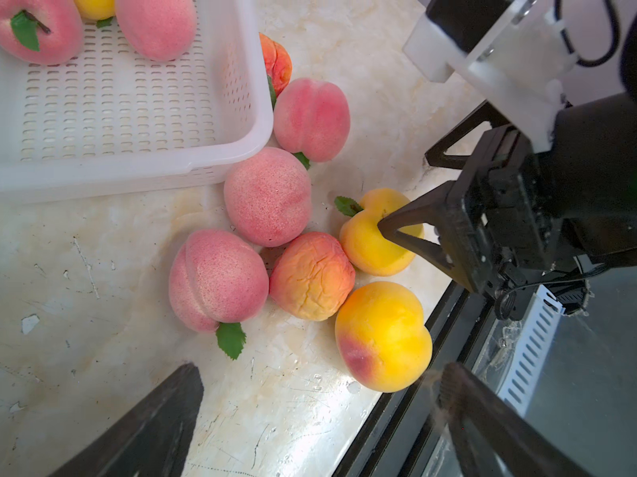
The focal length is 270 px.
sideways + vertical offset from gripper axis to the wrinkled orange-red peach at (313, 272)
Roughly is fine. 3 millimeters left, then 35 millimeters down
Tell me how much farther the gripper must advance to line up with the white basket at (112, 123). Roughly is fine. 225 millimeters
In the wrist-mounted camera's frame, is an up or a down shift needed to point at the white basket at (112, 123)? Up
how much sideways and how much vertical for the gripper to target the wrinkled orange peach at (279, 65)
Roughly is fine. 41 millimeters left, then 106 millimeters up
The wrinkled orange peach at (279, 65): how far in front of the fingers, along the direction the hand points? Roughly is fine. 269 millimeters
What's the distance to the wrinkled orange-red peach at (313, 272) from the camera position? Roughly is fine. 210 millimeters
